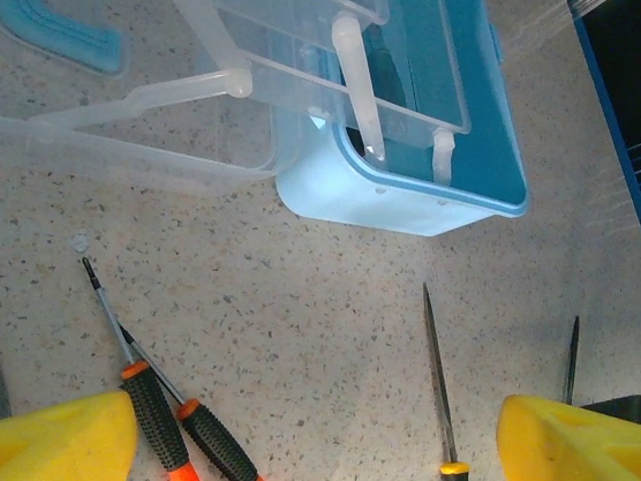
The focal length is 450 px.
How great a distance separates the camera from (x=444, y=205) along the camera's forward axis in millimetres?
256

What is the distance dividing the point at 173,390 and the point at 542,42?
0.604 metres

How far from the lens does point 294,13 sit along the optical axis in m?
0.136

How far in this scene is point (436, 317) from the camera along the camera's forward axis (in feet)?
1.016

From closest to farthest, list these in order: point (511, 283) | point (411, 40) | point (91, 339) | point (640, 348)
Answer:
point (91, 339) < point (411, 40) < point (511, 283) < point (640, 348)

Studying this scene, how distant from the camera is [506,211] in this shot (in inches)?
10.57

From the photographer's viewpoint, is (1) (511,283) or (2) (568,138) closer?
(1) (511,283)

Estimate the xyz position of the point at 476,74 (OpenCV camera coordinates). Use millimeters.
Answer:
(108, -115, 316)

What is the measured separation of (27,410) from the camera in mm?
164

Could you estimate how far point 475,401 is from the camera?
30.7cm

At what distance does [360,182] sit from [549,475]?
0.518 ft

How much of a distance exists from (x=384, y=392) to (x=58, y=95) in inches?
9.17

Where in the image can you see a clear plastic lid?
[113,117]

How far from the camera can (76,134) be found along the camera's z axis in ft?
0.644

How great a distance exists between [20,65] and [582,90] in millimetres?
642

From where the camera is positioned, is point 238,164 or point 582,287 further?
point 582,287

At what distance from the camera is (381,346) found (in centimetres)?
27.4

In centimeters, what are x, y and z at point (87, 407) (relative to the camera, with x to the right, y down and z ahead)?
(-4.3, 3.1, 8.0)
